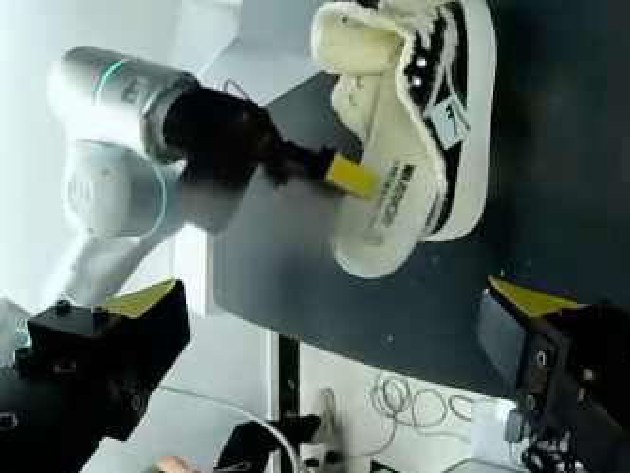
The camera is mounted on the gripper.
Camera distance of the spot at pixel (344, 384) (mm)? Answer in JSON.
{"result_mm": 1638}
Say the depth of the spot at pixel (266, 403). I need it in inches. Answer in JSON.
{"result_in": 74.8}
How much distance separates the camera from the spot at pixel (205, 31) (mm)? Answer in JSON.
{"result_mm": 777}
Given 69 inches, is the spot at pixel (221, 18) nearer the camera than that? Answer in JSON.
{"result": true}
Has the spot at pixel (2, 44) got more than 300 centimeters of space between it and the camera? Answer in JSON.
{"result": false}
